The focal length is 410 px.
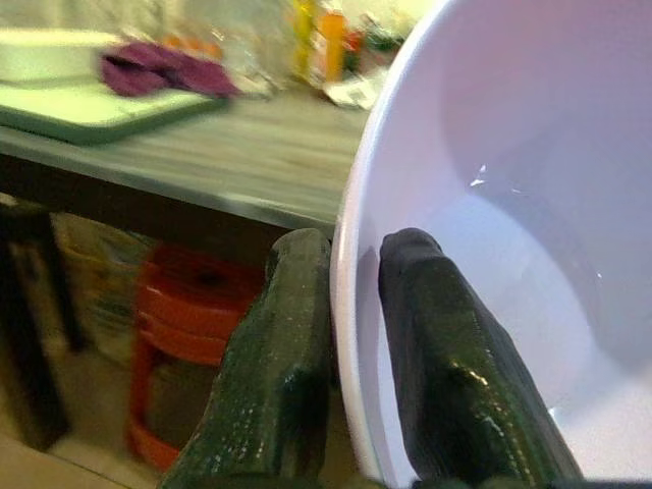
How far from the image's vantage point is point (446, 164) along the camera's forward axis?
11.2 centimetres

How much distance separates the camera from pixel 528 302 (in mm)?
127

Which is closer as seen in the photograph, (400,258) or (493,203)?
(400,258)

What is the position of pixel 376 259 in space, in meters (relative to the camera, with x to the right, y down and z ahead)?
(0.011, 0.005, 0.095)

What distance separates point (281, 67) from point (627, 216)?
0.836 meters

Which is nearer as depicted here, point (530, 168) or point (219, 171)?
point (530, 168)

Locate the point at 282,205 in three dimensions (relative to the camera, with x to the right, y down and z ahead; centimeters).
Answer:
(-4.0, -3.1, 37.5)

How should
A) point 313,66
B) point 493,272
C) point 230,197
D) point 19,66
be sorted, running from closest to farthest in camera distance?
point 493,272, point 230,197, point 19,66, point 313,66

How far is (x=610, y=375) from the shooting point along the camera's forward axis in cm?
12.9

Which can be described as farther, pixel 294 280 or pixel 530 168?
pixel 530 168

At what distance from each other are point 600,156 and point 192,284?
72.8cm

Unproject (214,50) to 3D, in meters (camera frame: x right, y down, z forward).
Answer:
(-0.249, -0.418, 0.912)

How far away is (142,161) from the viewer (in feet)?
1.397

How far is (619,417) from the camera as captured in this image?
0.125 m

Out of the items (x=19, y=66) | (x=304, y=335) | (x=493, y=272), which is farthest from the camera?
(x=19, y=66)

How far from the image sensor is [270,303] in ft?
0.219

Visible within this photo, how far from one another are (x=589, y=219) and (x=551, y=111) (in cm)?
3.7

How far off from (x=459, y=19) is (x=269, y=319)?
2.47 inches

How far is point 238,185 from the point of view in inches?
15.91

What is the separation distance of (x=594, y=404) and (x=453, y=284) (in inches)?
3.76

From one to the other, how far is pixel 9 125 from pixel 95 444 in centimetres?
74.4

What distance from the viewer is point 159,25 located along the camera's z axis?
1.009 m

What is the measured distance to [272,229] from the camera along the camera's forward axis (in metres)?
0.364
